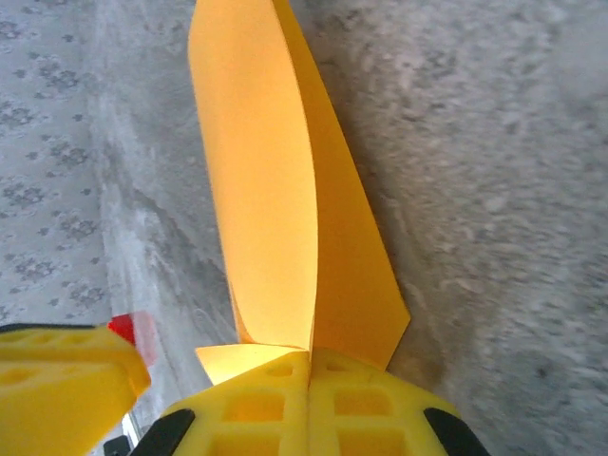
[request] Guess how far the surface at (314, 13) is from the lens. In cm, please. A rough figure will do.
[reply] 10
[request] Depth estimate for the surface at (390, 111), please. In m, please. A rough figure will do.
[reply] 0.09
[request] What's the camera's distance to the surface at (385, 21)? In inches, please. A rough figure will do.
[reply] 3
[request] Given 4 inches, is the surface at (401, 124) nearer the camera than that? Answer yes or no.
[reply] Yes
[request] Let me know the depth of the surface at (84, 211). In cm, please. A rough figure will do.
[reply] 59
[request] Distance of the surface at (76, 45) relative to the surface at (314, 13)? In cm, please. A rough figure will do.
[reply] 61
